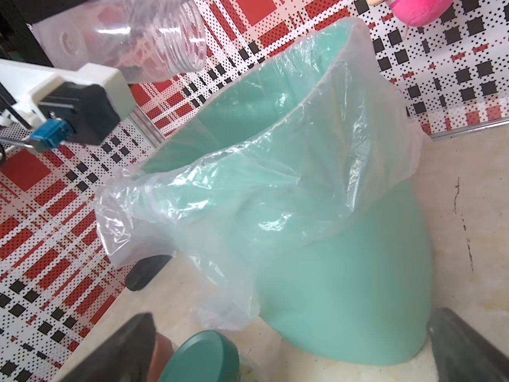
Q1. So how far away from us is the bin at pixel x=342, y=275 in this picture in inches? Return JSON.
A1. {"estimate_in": 8.0}

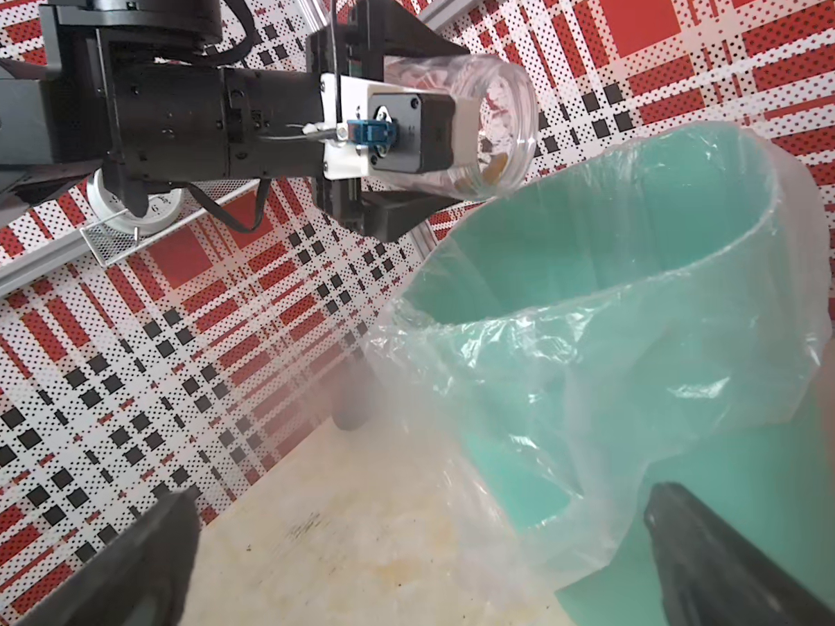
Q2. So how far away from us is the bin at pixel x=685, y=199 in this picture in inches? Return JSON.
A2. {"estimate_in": 12.7}

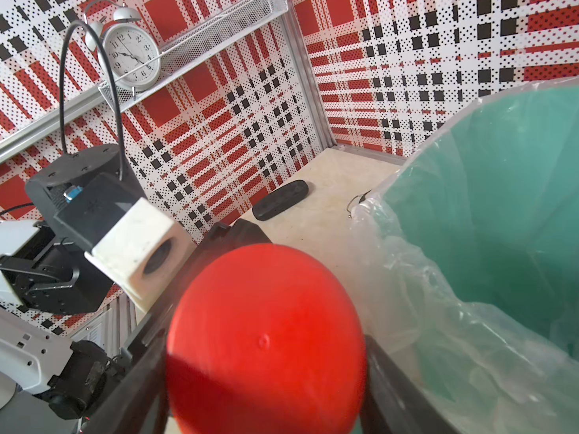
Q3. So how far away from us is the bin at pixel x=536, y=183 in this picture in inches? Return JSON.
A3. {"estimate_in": 9.8}

